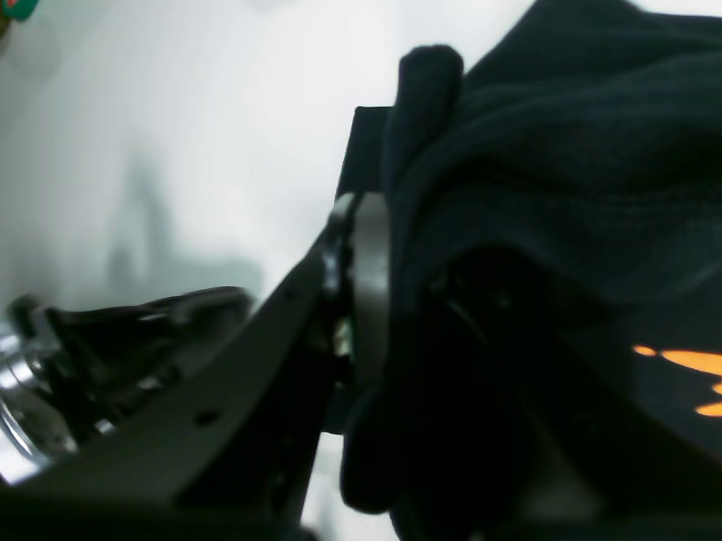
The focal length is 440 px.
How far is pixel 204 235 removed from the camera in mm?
331

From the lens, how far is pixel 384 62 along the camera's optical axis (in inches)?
10.49

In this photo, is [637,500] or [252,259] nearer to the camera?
[637,500]

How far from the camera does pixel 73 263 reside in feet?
1.33

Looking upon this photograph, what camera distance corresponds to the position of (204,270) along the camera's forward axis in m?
0.33

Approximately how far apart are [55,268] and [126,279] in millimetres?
100

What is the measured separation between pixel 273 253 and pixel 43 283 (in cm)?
27.1

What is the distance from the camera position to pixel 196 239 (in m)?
0.33

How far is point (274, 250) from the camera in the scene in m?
0.30

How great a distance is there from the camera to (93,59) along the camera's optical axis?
16.20 inches

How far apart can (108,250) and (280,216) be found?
0.18 m

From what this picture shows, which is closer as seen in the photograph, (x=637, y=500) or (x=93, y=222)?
(x=637, y=500)

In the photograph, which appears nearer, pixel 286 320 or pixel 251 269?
pixel 286 320

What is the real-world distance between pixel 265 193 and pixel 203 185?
61 mm

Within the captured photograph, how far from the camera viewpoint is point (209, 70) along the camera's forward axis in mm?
341

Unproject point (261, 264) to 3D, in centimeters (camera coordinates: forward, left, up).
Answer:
(30.2, 6.7, 0.4)

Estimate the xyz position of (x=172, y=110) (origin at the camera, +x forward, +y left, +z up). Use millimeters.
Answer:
(357, 149, 128)

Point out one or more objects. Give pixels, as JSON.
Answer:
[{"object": "T-shirt", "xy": [641, 172]}]
